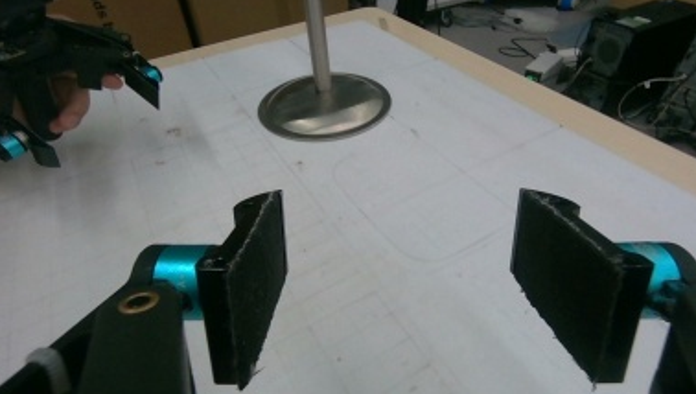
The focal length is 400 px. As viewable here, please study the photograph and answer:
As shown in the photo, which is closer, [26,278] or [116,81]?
[26,278]

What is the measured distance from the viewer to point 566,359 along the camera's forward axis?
0.712 feet

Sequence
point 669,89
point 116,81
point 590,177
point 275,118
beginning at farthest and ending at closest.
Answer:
point 669,89 → point 275,118 → point 116,81 → point 590,177

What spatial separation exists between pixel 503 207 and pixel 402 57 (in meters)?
0.302

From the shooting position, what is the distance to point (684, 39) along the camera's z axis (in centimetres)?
140.9

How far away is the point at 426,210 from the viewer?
31.3 centimetres

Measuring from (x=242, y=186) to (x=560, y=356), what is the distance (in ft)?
0.883

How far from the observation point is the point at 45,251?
12.21 inches

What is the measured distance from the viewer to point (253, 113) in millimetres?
449

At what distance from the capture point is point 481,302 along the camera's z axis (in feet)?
0.810

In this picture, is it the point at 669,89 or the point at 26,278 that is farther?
the point at 669,89

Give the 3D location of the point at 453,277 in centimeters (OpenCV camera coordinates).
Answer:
(7.0, 5.3, 26.2)

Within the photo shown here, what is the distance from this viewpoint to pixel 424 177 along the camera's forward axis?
1.128 ft

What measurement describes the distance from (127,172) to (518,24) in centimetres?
250.2

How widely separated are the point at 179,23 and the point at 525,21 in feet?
6.307

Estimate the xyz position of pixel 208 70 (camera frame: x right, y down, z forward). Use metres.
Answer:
(-0.186, -0.169, 0.544)

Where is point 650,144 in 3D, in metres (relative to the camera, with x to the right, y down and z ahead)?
(0.276, -0.048, 0.355)

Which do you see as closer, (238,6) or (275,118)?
(275,118)

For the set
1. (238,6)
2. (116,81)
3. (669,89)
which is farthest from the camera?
(238,6)

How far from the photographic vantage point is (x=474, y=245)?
0.283m

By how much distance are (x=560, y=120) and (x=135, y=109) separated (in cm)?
47.0

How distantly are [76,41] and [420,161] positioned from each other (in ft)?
1.012

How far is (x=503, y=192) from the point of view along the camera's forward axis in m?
0.322
